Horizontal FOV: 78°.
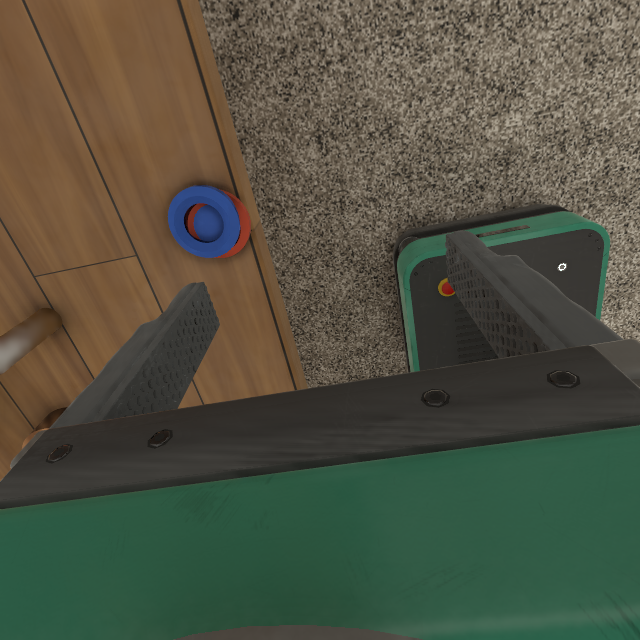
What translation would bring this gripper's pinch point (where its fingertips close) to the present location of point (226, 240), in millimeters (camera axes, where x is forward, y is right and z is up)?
(195, -92, 58)

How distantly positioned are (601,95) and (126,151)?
1.131 metres

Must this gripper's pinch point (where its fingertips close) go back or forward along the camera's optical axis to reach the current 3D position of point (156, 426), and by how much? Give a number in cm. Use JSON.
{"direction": "back", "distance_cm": 10.8}

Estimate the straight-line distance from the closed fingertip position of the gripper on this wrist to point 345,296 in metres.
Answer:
1.067

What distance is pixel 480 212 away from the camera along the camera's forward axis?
1.114 meters

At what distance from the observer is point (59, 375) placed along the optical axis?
1.600 ft

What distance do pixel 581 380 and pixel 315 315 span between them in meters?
1.220

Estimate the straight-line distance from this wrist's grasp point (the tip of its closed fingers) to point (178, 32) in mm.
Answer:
279

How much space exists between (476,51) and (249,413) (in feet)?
3.766

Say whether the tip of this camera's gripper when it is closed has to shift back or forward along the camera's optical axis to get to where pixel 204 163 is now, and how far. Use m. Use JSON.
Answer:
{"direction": "forward", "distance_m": 0.182}

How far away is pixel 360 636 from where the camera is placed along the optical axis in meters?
0.037

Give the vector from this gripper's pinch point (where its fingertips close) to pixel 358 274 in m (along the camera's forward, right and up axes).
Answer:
(1.027, 0.115, 0.121)

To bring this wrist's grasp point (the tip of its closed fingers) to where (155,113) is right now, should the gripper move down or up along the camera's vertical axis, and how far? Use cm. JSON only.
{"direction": "up", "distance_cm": 16.4}

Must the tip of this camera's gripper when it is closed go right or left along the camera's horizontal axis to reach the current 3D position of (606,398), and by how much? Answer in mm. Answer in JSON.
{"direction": "right", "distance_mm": 41}

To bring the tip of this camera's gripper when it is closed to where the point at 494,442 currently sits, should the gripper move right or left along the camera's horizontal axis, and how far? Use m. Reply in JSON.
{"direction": "right", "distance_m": 0.023}

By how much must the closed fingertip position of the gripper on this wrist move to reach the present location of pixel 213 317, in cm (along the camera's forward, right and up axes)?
(0.3, -5.3, -1.6)

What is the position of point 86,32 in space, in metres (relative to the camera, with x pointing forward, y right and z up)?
(0.322, -0.189, 0.233)

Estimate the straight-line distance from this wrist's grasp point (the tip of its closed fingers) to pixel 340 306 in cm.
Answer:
108.2

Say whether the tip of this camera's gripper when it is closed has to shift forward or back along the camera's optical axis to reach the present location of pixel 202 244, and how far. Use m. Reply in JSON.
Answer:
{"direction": "forward", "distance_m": 0.201}

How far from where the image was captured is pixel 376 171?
3.512 ft
